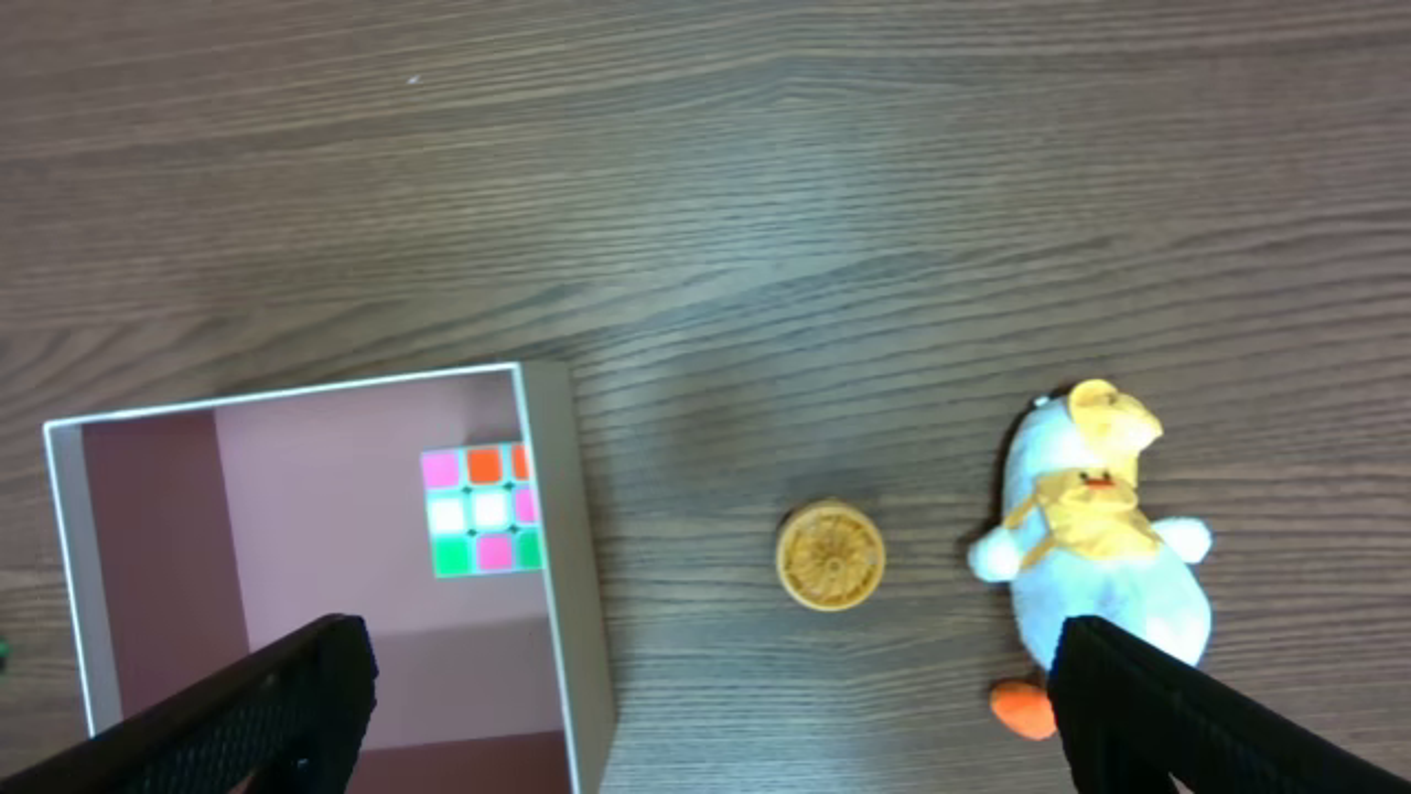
**Question:** If this photo were rotated a quarter turn counterclockwise, would the colour-tiled puzzle cube near (x=477, y=477) end up below or above the yellow disc?
**Answer:** Below

**Question:** From the camera's view, the space between the colour-tiled puzzle cube near (x=477, y=477) and the yellow disc lies on which side of the yellow disc, left or right?
**Answer:** Left

